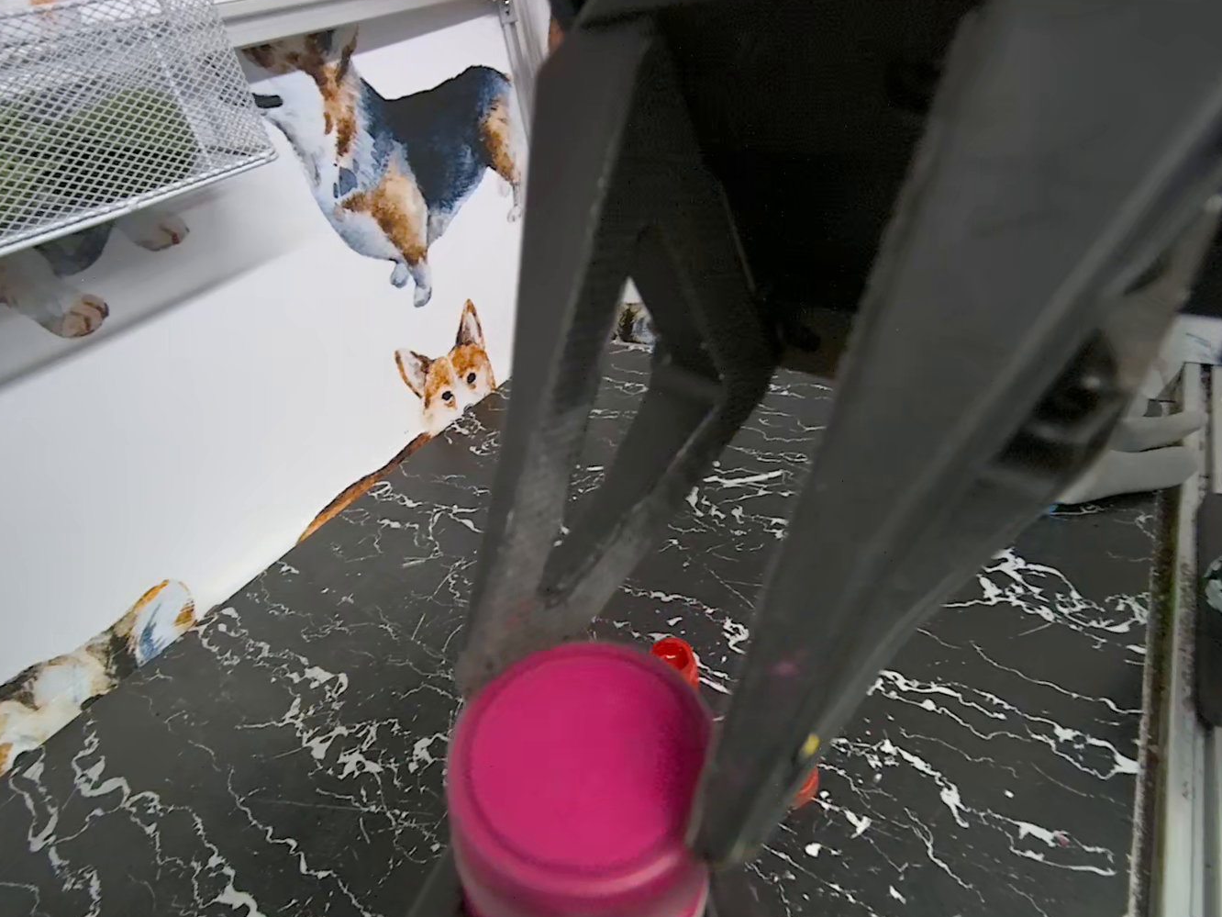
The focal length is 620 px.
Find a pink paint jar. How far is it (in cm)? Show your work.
Position in the image: (582, 734)
Edges: (453, 846), (689, 853)
Span in pixels = √((689 - 453)² + (853 - 846)²) = 236 px
True span ≈ 2.5 cm
Depth = focal length × true span / span in pixels = 620 × 2.5 / 236 = 6.6 cm
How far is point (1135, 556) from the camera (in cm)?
43.8
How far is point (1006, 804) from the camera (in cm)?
33.6
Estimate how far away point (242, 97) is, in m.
0.491
